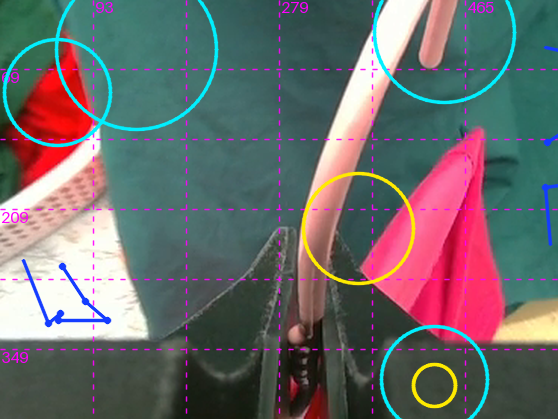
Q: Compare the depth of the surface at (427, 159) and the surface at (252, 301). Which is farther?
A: The surface at (427, 159)
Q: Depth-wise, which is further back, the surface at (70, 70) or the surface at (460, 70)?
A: The surface at (70, 70)
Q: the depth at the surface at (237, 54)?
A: About 0.236 metres
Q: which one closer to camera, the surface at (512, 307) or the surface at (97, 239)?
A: The surface at (512, 307)
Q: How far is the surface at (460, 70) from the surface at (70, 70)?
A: About 0.305 metres
